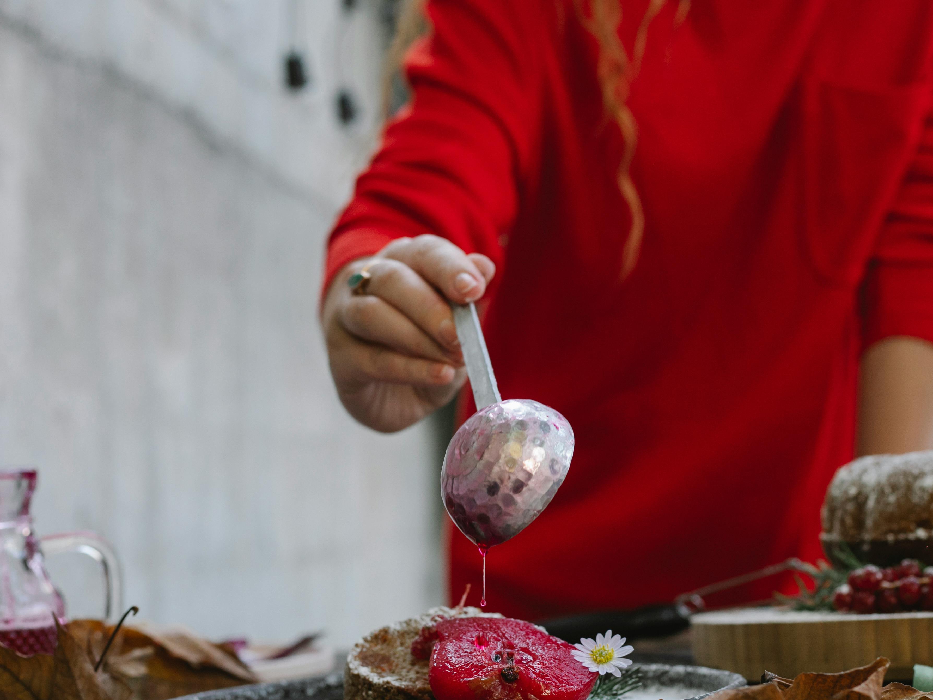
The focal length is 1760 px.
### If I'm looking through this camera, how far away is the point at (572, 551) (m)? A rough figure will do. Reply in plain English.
The camera is separated from the point at (572, 551) by 1.54 m.

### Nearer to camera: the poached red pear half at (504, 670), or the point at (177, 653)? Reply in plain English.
In the depth comparison of the poached red pear half at (504, 670) and the point at (177, 653), the closer one is the poached red pear half at (504, 670).

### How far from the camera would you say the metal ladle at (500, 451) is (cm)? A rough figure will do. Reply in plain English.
The metal ladle at (500, 451) lies at roughly 86 cm from the camera.

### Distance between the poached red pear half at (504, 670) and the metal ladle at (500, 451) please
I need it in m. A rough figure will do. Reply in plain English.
From the poached red pear half at (504, 670) to the metal ladle at (500, 451) it is 0.13 m.

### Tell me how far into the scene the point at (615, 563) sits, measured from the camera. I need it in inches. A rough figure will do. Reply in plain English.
The point at (615, 563) appears at a camera distance of 61 in.

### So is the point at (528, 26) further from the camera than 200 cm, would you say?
No

